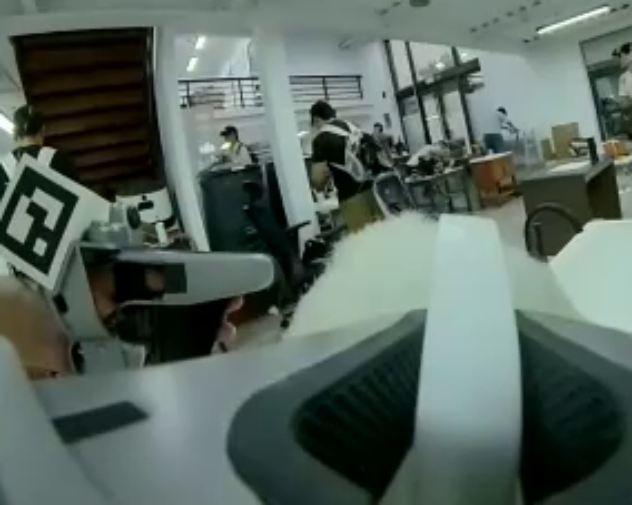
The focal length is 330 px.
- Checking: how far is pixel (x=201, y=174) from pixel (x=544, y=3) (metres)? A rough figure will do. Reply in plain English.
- I get 4.6 m.
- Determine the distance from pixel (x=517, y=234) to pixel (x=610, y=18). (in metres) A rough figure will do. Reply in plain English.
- Straight line: 3.7 m.
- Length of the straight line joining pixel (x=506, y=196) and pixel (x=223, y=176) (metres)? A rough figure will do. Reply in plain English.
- Around 3.6 m.
